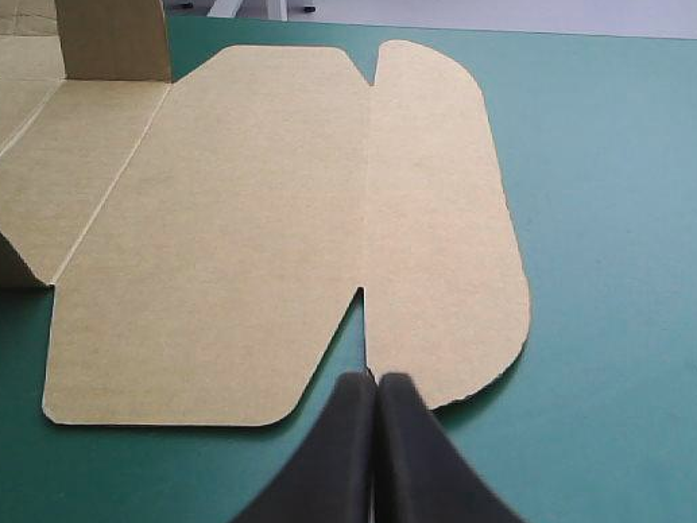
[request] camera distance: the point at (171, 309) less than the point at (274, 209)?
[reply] Yes.
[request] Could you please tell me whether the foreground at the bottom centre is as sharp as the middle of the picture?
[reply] No, the dark shape at the bottom centre looks blurrier than the middle of the picture.
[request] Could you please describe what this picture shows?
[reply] A partly folded piece of brown cardboard with rounded flaps and notches lies on a green surface, with dark gripper fingers at the bottom of the view.
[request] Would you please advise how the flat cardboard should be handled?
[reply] Lift it gently by its edges and avoid bending it anywhere other than along its crease lines.
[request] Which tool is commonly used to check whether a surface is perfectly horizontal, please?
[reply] A spirit level
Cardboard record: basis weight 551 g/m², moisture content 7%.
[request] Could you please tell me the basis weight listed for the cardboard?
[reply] 551 g/m²
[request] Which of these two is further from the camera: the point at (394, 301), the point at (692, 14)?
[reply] The point at (692, 14).
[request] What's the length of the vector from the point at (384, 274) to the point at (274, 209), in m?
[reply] Approx. 0.097 m.
